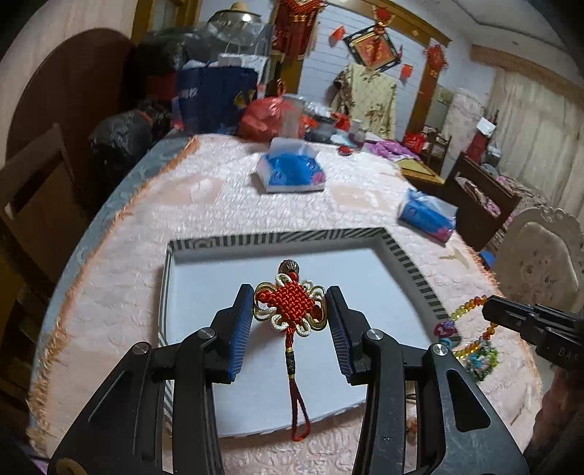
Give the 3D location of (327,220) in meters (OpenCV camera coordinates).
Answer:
(0.070, -0.035, 0.406)

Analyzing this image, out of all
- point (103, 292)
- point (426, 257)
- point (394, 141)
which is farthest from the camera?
point (394, 141)

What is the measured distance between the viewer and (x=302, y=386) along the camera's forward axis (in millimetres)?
186

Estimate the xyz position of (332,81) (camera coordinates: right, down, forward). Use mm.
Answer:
(531, -1925, 2227)

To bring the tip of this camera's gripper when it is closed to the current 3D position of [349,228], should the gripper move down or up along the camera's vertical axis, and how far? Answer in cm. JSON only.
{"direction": "up", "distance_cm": 5.0}

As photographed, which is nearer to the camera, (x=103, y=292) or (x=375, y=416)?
(x=375, y=416)

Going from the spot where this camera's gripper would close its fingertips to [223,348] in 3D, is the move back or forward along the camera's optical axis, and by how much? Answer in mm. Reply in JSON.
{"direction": "back", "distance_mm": 59}

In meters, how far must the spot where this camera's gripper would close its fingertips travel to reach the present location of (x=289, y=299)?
0.009

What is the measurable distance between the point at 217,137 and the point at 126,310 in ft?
1.991

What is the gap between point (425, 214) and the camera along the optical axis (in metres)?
0.421

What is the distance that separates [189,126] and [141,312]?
676mm

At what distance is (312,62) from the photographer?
2.043m

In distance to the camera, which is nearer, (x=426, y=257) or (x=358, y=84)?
(x=426, y=257)

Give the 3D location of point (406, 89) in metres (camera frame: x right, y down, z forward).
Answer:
(1.680, -2.128, 2.355)

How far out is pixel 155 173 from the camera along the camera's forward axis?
445 mm

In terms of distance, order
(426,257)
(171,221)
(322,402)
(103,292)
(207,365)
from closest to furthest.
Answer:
(207,365) → (322,402) → (103,292) → (171,221) → (426,257)

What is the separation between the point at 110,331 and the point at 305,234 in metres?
0.284

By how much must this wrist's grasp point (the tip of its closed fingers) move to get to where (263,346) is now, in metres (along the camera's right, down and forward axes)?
(-0.026, 0.076, 0.083)

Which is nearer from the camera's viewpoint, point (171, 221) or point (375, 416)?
point (375, 416)

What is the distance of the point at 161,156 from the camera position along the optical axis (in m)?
0.520

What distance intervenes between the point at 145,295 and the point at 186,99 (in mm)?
660

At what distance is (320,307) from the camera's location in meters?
0.121

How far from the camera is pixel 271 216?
0.386m

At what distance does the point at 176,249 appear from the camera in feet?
0.856

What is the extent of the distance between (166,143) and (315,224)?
0.570 m

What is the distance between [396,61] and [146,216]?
3.400 meters

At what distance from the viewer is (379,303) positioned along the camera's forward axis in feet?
0.907
